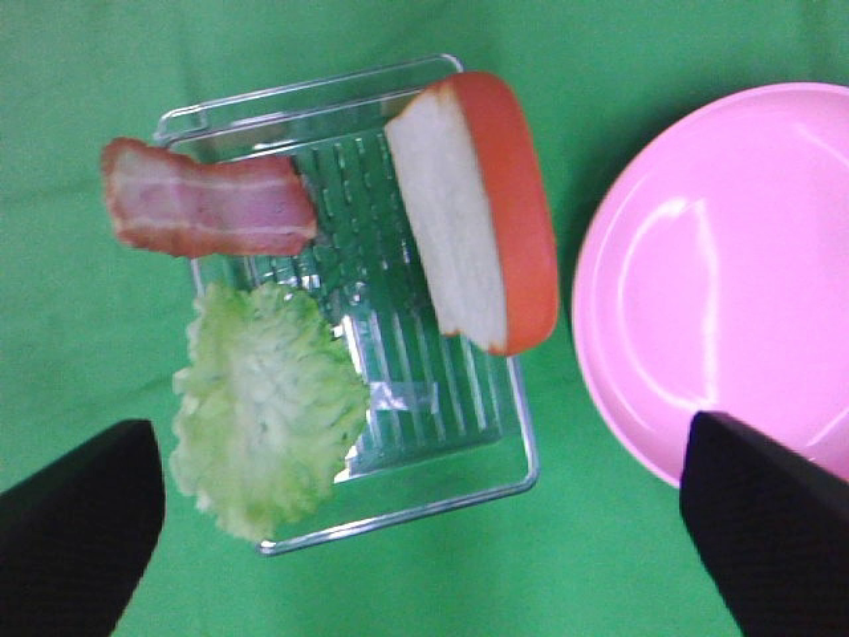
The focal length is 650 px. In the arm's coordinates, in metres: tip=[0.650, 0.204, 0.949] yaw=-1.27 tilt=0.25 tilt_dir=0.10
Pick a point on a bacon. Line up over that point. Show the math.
Bacon: pixel (173, 205)
Going straight down, the gripper lands at: (391, 301)
Gap right in the picture ≈ -0.091 m
Gap up in the picture ≈ 0.046 m
Picture right, in the arm's axes = (cos(yaw), sin(yaw)) = (cos(-1.27), sin(-1.27)) = (0.296, -0.955)
Picture up, in the arm's axes = (-sin(yaw), cos(yaw)) = (0.955, 0.296)
Move = gap right × picture right + gap up × picture up = -0.091 × (0.296, -0.955) + 0.046 × (0.955, 0.296) = (0.017, 0.101) m
New position = tip + move = (0.650, 0.204) + (0.017, 0.101) = (0.667, 0.305) m
Length of the move = √(0.017² + 0.101²) = 0.102 m
Lined up already (within 0.02 m)? 0.102 ≥ 0.02, so no
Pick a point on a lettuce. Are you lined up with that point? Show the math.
Lettuce: pixel (269, 418)
Going straight down, the gripper lands at: (391, 301)
Gap right in the picture ≈ -0.057 m
Gap up in the picture ≈ -0.053 m
Picture right, in the arm's axes = (cos(yaw), sin(yaw)) = (cos(-1.27), sin(-1.27)) = (0.296, -0.955)
Picture up, in the arm's axes = (-sin(yaw), cos(yaw)) = (0.955, 0.296)
Move = gap right × picture right + gap up × picture up = -0.057 × (0.296, -0.955) + (-0.053) × (0.955, 0.296) = (-0.067, 0.039) m
New position = tip + move = (0.650, 0.204) + (-0.067, 0.039) = (0.583, 0.243) m
Length of the move = √((-0.067)² + 0.039²) = 0.078 m
Lined up (within 0.02 m)? 0.078 ≥ 0.02, so no
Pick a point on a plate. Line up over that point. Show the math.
Plate: pixel (711, 291)
Going straight down, the gripper lands at: (391, 301)
Gap right in the picture ≈ 0.168 m
Gap up in the picture ≈ 0.008 m
Picture right, in the arm's axes = (cos(yaw), sin(yaw)) = (cos(-1.27), sin(-1.27)) = (0.296, -0.955)
Picture up, in the arm's axes = (-sin(yaw), cos(yaw)) = (0.955, 0.296)
Move = gap right × picture right + gap up × picture up = 0.168 × (0.296, -0.955) + 0.008 × (0.955, 0.296) = (0.057, -0.158) m
New position = tip + move = (0.650, 0.204) + (0.057, -0.158) = (0.707, 0.046) m
Length of the move = √(0.057² + (-0.158)²) = 0.168 m
Lined up already (within 0.02 m)? 0.168 ≥ 0.02, so no
